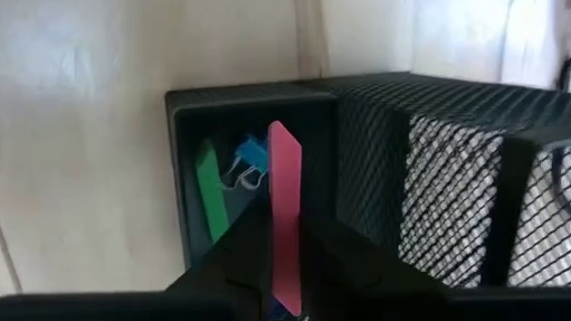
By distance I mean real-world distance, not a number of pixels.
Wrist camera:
Question: Now find how far the spot at [374, 24] is from the spot at [265, 255]. Roughly is fine.
Answer: 12 centimetres.

Question: closer one? the spot at [97, 58] / the spot at [361, 260]
Answer: The spot at [361, 260].

Question: If I'm looking through this camera, how far away is the spot at [374, 24]? Roughly is fine.
Answer: 16 centimetres.

Question: From where this photo was taken, how far away is the spot at [265, 255]? Roughly is fine.
Answer: 7 centimetres.

Question: Given the spot at [263, 230] and the spot at [117, 152], return the one closer to the camera.
Answer: The spot at [263, 230].

Question: What is the depth value of the spot at [92, 273]? Roughly is fine.
Answer: 14 centimetres.

Question: Taking depth into account, what's the distance between the spot at [117, 152] and the spot at [361, 260]? Roughly is fine.
Answer: 10 centimetres.

